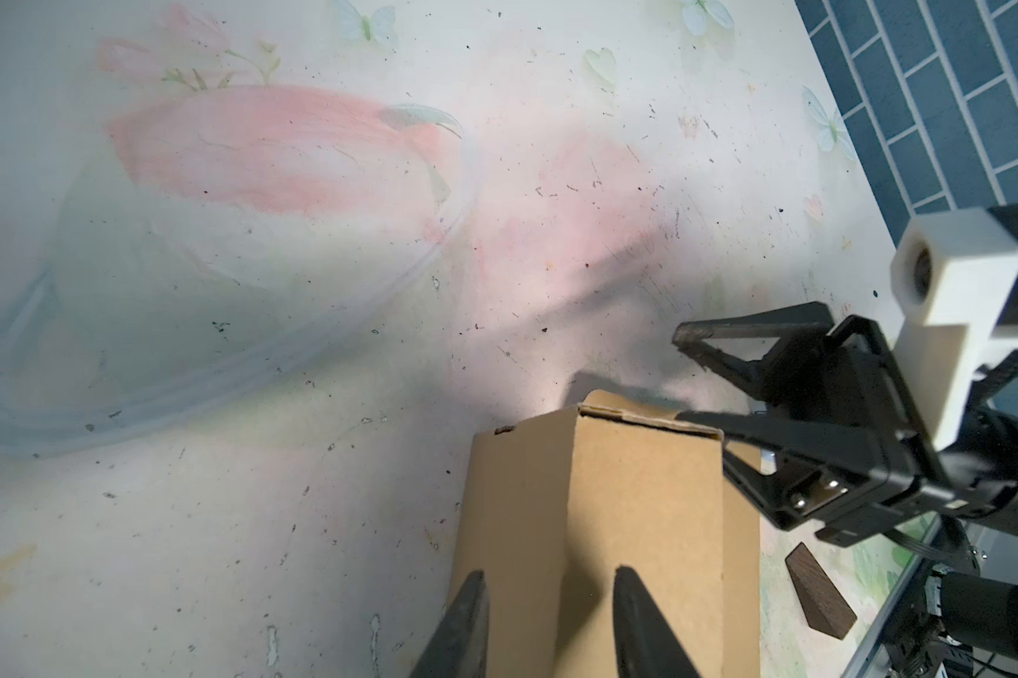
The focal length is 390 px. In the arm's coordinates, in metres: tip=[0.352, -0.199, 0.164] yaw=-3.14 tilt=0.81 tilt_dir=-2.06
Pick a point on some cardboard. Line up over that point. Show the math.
Cardboard: pixel (597, 488)
Spot straight below the gripper: (425, 511)
Error right in the picture ≈ 0.025 m
Error up in the picture ≈ 0.019 m
Picture right, in the arm's axes = (cos(yaw), sin(yaw)) = (cos(-3.14), sin(-3.14)) = (-1.000, -0.002)
Picture up, in the arm's axes = (-sin(yaw), cos(yaw)) = (0.002, -1.000)
Move = error right · picture right + error up · picture up = 0.025 · (-1.000, -0.002) + 0.019 · (0.002, -1.000) = (-0.025, -0.019) m
Target = tip + move = (0.352, -0.199) + (-0.025, -0.019) = (0.327, -0.218) m
Length of the move = √((-0.025)² + (-0.019)²) = 0.031 m
Already lined up (within 0.02 m)? 0.031 ≥ 0.02, so no
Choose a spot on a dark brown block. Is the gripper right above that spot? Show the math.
Dark brown block: pixel (832, 617)
Spot straight below the gripper: (425, 511)
Error right in the picture ≈ 0.343 m
Error up in the picture ≈ -0.099 m
Picture right, in the arm's axes = (cos(yaw), sin(yaw)) = (cos(-3.14), sin(-3.14)) = (-1.000, -0.002)
Picture up, in the arm's axes = (-sin(yaw), cos(yaw)) = (0.002, -1.000)
Move = error right · picture right + error up · picture up = 0.343 · (-1.000, -0.002) + (-0.099) · (0.002, -1.000) = (-0.343, 0.098) m
Target = tip + move = (0.352, -0.199) + (-0.343, 0.098) = (0.009, -0.101) m
Length of the move = √((-0.343)² + 0.098²) = 0.357 m
Lined up (within 0.02 m)? 0.357 ≥ 0.02, so no
